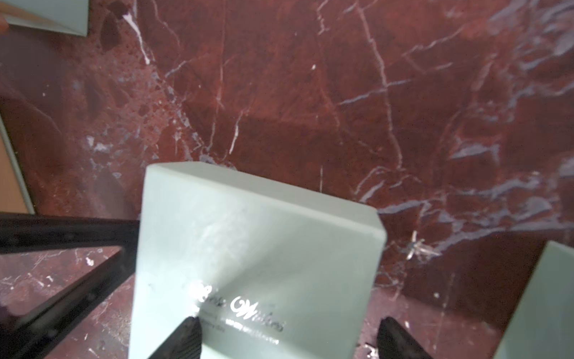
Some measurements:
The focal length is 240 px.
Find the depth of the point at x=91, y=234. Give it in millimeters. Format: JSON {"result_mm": 103}
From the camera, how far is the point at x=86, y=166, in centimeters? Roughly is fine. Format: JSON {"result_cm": 15}
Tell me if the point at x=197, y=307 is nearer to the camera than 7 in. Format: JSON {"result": true}
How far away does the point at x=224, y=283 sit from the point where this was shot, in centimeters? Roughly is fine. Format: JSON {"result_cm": 9}
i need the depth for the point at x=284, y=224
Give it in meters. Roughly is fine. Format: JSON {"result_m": 0.08}
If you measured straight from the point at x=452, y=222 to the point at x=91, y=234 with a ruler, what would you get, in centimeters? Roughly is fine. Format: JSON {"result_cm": 15}
